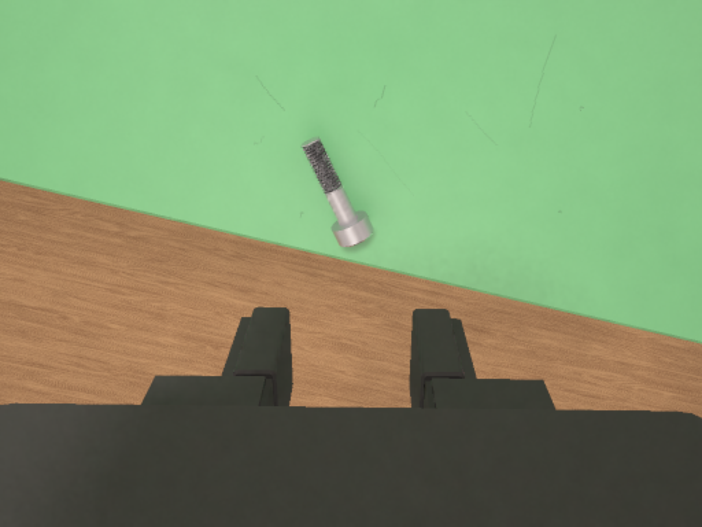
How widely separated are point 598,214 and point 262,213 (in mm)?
135

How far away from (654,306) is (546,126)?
0.10m

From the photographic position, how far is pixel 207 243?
47.43 inches

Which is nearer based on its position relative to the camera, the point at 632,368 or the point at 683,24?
the point at 683,24

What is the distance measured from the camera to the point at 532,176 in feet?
0.82

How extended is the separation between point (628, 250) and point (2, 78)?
0.25m

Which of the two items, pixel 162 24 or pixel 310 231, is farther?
pixel 310 231

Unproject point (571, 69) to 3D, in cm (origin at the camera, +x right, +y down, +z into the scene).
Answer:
(8.0, -7.1, 23.3)

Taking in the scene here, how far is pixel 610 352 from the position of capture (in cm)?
130.4

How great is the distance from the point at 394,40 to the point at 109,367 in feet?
4.08

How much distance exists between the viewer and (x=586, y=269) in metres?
0.27

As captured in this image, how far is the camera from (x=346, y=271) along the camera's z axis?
122.8 cm

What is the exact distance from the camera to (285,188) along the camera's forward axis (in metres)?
0.25

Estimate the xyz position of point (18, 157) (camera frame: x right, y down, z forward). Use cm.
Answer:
(-12.8, -4.1, 24.7)

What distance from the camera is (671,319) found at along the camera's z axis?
0.907 ft

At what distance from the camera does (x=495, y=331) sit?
1284mm

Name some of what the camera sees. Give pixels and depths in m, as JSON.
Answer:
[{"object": "bolt", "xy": [337, 198], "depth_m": 0.242}]

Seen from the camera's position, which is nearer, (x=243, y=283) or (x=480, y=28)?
(x=480, y=28)
